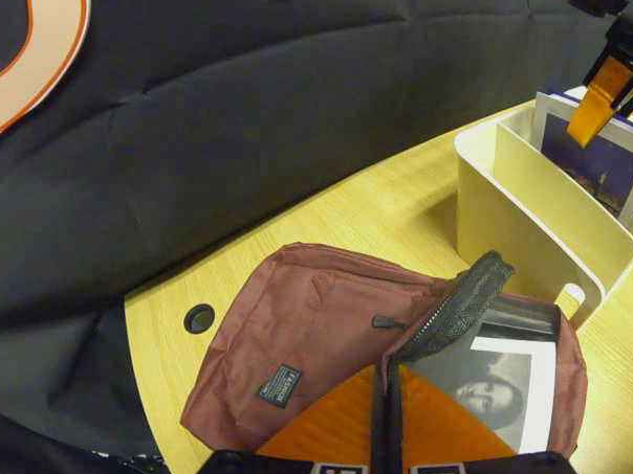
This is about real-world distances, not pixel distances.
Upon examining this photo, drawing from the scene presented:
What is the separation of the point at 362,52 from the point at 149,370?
0.610m

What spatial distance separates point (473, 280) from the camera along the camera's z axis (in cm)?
16.8

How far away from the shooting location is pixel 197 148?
378 mm

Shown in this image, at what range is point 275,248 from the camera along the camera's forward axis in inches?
21.77

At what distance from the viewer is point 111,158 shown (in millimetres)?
321

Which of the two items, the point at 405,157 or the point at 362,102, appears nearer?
the point at 362,102

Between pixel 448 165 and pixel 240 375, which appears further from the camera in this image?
pixel 448 165

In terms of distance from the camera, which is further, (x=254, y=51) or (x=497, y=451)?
(x=254, y=51)

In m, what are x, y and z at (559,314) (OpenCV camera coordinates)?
(0.250, 0.094, 0.275)

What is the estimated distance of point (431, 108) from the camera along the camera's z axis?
53.1cm

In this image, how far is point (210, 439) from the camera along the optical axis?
9.91 inches

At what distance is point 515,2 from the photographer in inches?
15.01

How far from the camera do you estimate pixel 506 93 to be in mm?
590

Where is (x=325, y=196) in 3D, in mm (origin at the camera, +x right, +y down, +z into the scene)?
(15, -84, 606)

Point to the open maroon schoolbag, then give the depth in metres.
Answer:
(309, 339), 0.336 metres

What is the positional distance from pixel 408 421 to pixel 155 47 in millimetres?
375

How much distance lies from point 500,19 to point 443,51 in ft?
0.516

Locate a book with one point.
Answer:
(497, 386)

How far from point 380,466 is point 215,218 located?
1.538 feet

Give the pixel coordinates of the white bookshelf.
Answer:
(535, 213)
